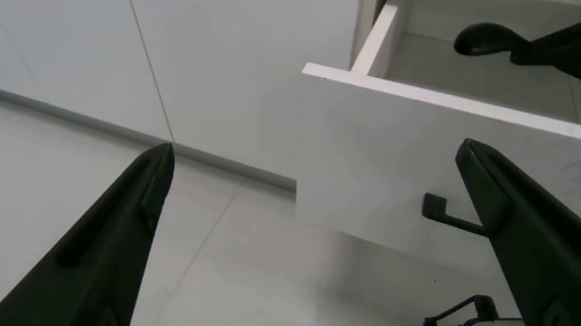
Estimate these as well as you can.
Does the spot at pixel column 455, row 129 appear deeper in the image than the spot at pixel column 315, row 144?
no
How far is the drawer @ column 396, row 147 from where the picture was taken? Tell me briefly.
About 32.9 cm.
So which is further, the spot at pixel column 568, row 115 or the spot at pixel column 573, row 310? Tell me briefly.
The spot at pixel column 568, row 115 is the more distant one.
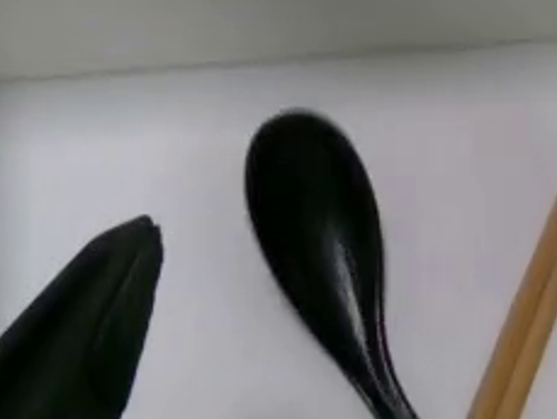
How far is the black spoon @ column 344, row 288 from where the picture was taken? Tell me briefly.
About 22.9 cm.
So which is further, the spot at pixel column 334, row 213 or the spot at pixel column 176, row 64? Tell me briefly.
The spot at pixel column 176, row 64 is the more distant one.
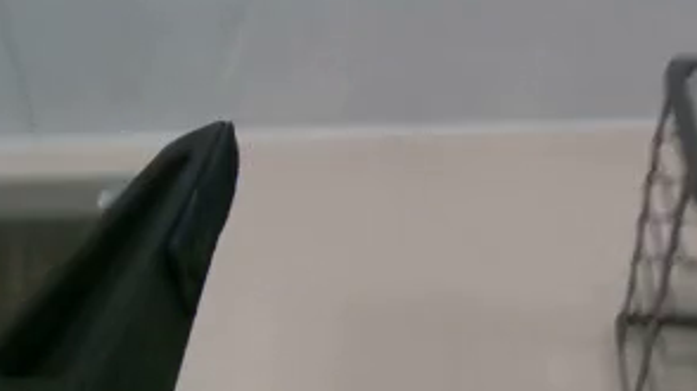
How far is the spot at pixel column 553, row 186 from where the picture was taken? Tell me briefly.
About 73.3 cm.
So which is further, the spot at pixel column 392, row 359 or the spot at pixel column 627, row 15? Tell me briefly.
The spot at pixel column 627, row 15 is the more distant one.
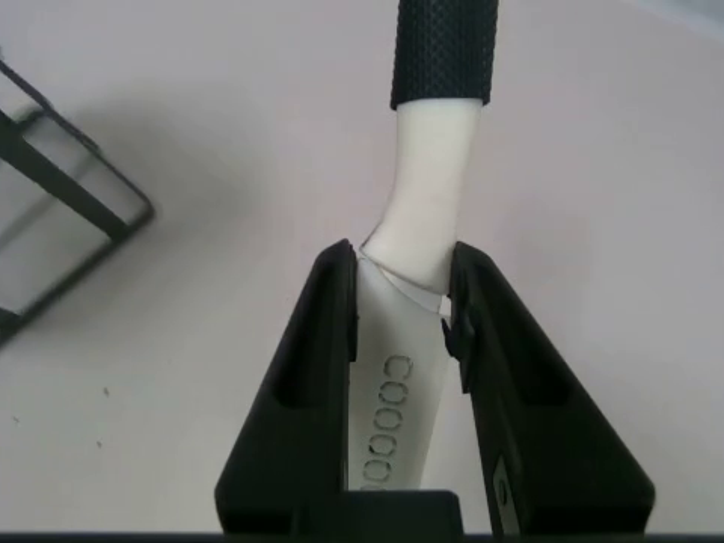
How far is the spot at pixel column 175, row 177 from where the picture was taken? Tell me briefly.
About 30.5 cm.
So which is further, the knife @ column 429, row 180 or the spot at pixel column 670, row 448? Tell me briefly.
The spot at pixel column 670, row 448 is the more distant one.
